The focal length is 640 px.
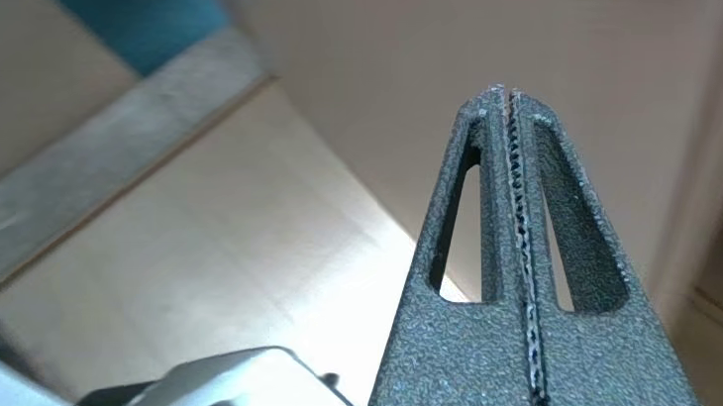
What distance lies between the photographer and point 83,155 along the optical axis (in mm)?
1459

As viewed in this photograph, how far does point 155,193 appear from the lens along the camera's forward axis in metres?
1.376

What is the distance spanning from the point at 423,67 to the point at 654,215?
27.6 cm

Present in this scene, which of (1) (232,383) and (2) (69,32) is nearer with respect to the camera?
(1) (232,383)

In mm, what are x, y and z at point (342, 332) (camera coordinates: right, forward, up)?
(-29, 1133, -218)

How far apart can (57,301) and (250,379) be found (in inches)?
24.09

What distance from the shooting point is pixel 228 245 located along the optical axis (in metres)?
1.275

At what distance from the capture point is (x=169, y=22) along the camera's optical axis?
5.501ft

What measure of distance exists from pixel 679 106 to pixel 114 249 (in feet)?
3.957

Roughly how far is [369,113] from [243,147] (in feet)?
1.852

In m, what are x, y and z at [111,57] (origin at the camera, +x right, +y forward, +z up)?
(-0.612, 1.645, 0.362)

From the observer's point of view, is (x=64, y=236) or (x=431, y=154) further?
(x=64, y=236)

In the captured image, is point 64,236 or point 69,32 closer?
point 64,236

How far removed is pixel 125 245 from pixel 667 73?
47.14 inches

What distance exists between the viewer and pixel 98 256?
4.348 feet

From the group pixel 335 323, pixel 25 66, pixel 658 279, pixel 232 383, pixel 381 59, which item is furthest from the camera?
pixel 25 66

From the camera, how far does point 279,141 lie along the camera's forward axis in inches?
54.19

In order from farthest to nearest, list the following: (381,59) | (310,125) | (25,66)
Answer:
(25,66) > (310,125) > (381,59)

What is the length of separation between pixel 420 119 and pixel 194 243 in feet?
2.357

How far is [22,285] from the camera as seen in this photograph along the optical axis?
1.334 metres

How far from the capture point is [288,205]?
4.230ft

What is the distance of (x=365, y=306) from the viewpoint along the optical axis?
1.146 metres

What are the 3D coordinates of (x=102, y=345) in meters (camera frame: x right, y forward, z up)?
(-0.453, 1.229, -0.248)
